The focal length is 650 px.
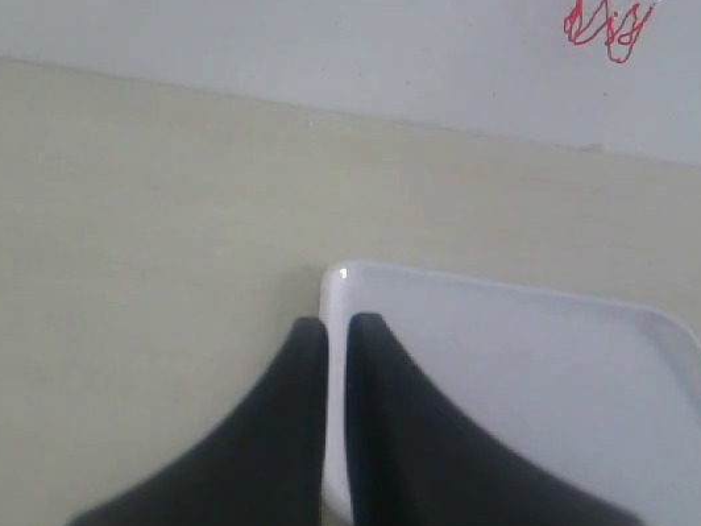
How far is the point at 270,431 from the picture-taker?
77 mm

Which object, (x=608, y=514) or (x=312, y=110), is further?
(x=312, y=110)

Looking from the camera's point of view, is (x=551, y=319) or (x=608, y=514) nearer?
(x=608, y=514)

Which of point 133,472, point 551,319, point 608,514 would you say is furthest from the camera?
point 551,319

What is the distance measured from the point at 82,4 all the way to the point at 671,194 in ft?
1.973

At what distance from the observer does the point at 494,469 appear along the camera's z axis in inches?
2.72

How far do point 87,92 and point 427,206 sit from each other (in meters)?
0.334

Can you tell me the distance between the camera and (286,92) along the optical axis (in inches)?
25.67

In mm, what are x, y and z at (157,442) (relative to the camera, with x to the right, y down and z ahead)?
(-93, 86, 318)

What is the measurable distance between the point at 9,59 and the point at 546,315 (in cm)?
54.5

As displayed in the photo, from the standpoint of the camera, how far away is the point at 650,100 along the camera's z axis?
679 mm

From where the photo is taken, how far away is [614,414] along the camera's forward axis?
0.396 m

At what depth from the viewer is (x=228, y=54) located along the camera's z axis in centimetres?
62.3

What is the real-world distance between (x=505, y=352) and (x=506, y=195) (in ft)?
0.707

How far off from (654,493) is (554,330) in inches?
4.71

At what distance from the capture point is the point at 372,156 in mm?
604

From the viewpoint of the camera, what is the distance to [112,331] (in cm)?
36.8

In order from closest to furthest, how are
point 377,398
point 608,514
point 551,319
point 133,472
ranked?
point 608,514 < point 377,398 < point 133,472 < point 551,319

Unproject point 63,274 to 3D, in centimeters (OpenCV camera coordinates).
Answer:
(-17.5, 0.7, 39.6)

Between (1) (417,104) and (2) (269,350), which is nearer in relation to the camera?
(2) (269,350)

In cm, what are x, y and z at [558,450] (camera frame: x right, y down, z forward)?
(11.2, 10.1, 36.5)

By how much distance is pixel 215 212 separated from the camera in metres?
0.480

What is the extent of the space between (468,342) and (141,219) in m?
0.240
